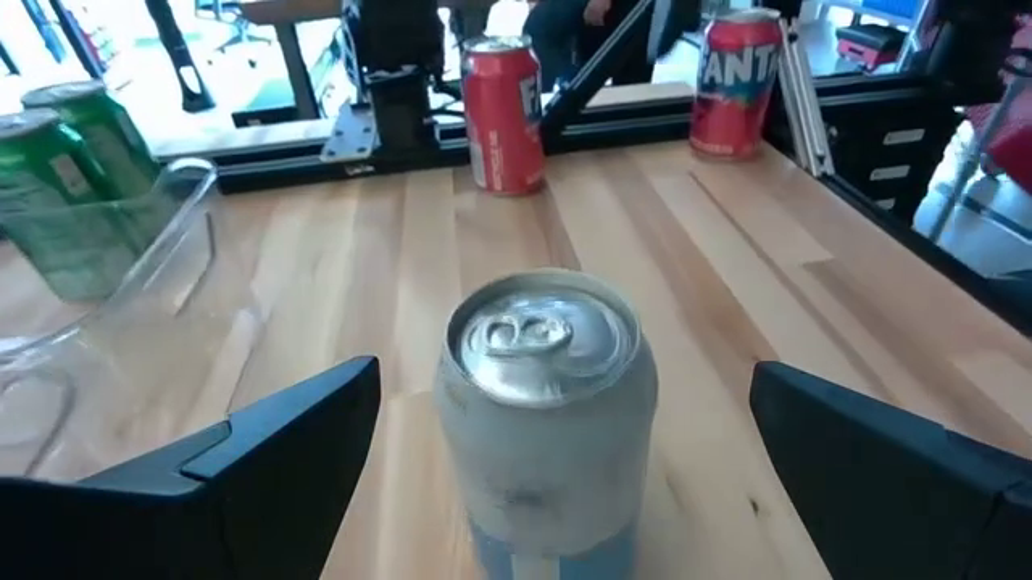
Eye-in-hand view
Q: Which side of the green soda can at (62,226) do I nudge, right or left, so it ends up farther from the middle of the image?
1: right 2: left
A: 1
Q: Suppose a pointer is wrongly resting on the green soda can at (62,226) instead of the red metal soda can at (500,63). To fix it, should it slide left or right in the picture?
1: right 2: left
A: 1
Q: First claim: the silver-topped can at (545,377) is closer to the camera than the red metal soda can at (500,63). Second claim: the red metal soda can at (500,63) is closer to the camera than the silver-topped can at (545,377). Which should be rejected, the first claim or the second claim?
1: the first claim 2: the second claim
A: 2
